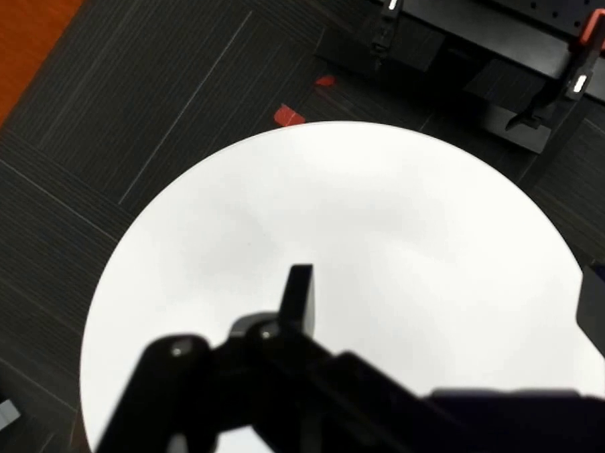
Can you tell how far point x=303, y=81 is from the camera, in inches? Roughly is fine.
50 inches
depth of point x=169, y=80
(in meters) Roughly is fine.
1.30 meters
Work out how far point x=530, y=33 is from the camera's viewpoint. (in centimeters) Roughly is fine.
51 centimeters
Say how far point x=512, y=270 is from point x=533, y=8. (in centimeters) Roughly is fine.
29 centimeters
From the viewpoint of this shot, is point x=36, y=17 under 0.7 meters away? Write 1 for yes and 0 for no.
0
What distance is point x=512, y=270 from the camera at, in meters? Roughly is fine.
0.54 meters
